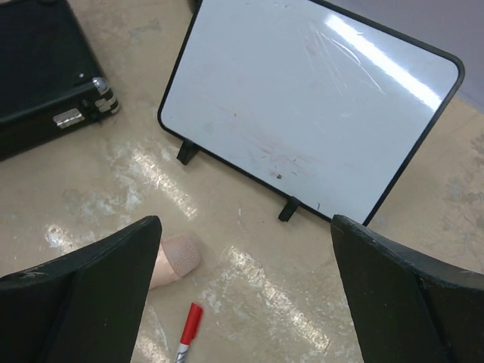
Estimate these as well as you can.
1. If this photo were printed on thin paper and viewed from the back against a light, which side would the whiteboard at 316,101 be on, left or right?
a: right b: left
b: left
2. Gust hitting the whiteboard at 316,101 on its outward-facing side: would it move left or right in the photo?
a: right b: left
b: left
